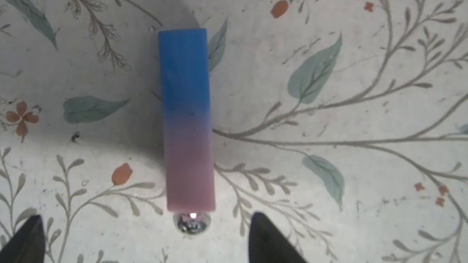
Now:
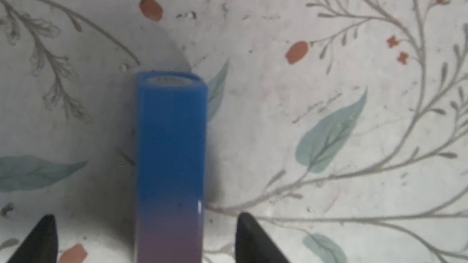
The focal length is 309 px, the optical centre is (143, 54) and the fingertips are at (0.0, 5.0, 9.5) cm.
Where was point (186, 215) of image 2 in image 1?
[197, 121]
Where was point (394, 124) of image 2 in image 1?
[369, 60]
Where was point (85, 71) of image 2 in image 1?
[125, 34]
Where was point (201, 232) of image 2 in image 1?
[208, 132]
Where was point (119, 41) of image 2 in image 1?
[147, 10]
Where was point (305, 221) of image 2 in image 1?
[302, 144]
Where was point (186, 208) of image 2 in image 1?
[198, 116]
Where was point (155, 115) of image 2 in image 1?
[169, 53]
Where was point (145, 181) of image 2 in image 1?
[168, 104]
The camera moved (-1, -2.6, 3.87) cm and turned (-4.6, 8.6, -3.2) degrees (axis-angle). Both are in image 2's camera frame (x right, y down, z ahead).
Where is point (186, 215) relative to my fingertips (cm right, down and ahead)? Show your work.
In image 1: (197, 121)
Lens distortion: small
Without the rotation = (197, 121) rotated by (4.6, -8.6, 3.2) degrees = (147, 96)
Disparity in y = 96 - 215 = -119 px
Pixels from centre = 96 - 54 = 42 px
Depth = (focal length * move down - pixels from centre * move ahead) / disparity = (309 * (-2.6) - 42 * 3.87) / (-119) = (-803.4 - 162.54) / (-119) = -965.94 / (-119) = 8.1 cm
Right of the camera ≈ 1.1 cm
Down from the camera ≈ 3.9 cm
Offset = (right, down, depth) - fingertips = (1.1, 3.9, 8.1) - (0.0, 5.0, 9.5) = (1.1, -1.1, -1.4) cm
Would the fingertips close on that exact spot? maybe
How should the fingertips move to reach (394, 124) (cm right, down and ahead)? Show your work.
In image 1: (369, 60)
Lens distortion: small
Without the rotation = (369, 60) rotated by (4.6, -8.6, 3.2) degrees = (304, 46)
Disparity in x = 304 - 394 = -90 px
Pixels from centre = 304 - 143 = 161 px
Depth = (focal length * move right - pixels from centre * move ahead) / disparity = (309 * (-1) - 161 * 3.87) / (-90) = (-309 - 623.07) / (-90) = -932.07 / (-90) = 10.4 cm
Right of the camera ≈ 8.5 cm
Down from the camera ≈ 2.2 cm
Offset = (right, down, depth) - fingertips = (8.5, 2.2, 10.4) - (0.0, 5.0, 9.5) = (8.5, -2.8, 0.9) cm
Would the fingertips close on that exact spot? no
